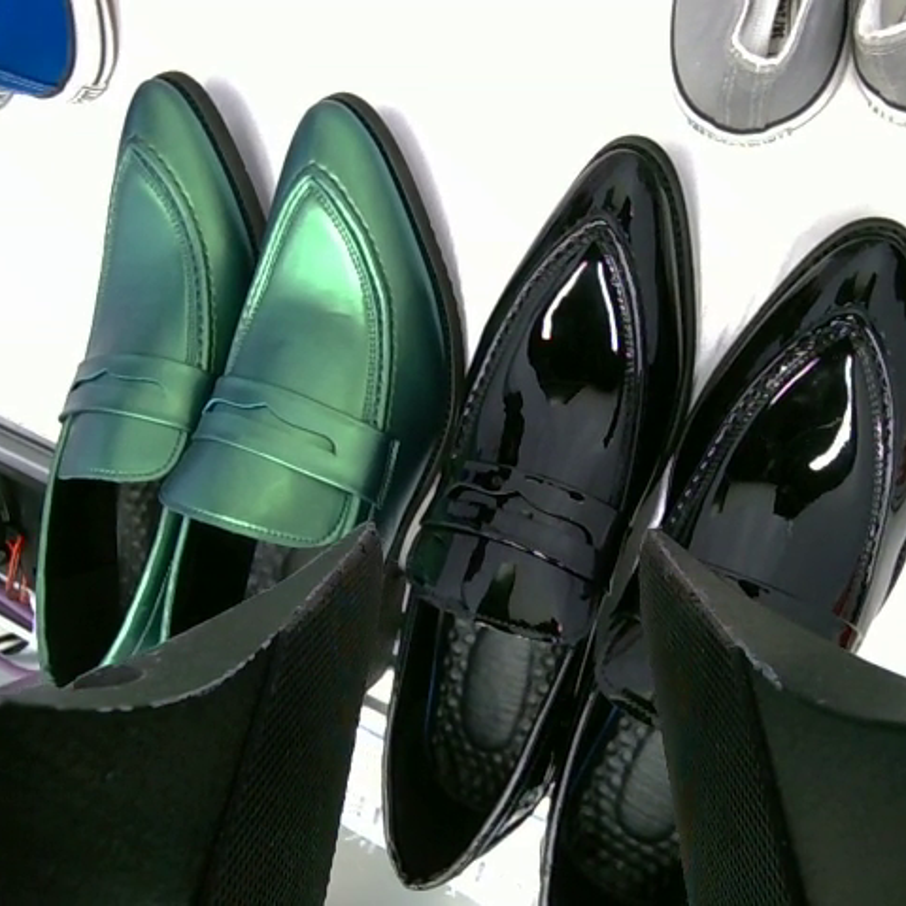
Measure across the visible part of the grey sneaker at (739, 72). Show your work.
True size ≈ 5.8 cm
Opposite edges: (674, 72), (838, 72)
Size in pixels = 838 − 674 = 164 px
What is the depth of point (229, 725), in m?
0.073
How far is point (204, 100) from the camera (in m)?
0.347
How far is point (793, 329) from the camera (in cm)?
26.3
